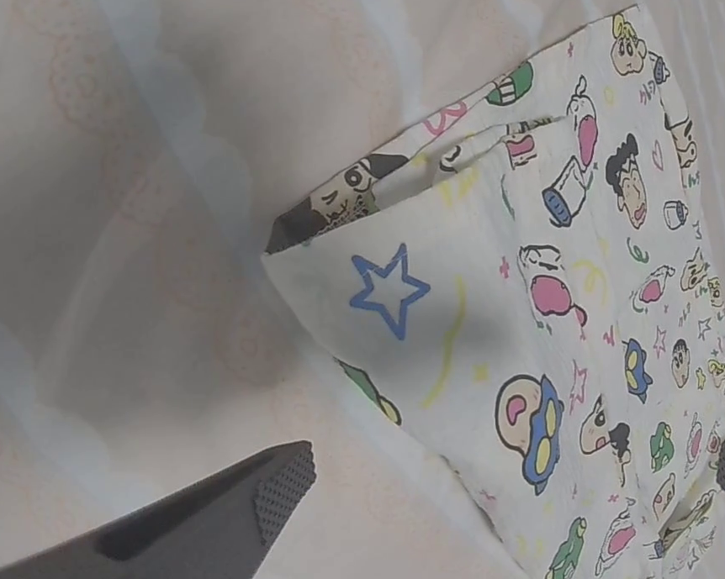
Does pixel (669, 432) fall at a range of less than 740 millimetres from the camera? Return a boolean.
True
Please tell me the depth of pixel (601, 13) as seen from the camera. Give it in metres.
~0.20 metres
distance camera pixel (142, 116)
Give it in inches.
~4 inches
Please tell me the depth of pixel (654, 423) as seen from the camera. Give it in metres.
~0.29 metres
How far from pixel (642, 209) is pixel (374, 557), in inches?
~10 inches
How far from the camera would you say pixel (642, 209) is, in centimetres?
~25 centimetres
